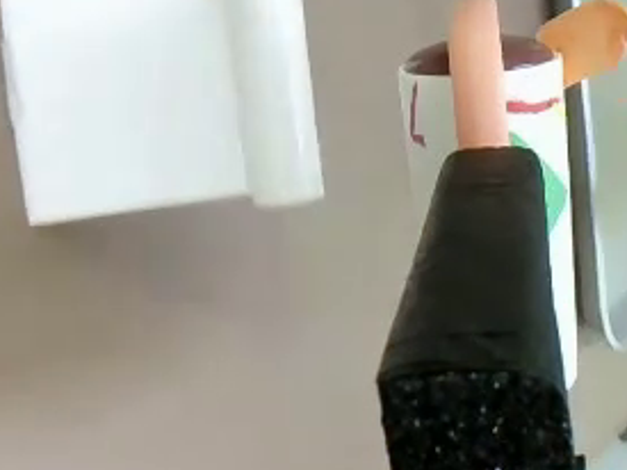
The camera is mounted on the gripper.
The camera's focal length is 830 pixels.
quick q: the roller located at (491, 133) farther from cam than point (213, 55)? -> Nope.
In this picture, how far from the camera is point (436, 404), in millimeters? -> 84
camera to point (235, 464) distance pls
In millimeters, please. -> 386
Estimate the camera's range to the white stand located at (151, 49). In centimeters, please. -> 28.8
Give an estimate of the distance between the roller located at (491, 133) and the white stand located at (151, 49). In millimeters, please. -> 167
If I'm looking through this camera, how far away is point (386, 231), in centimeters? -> 46.3
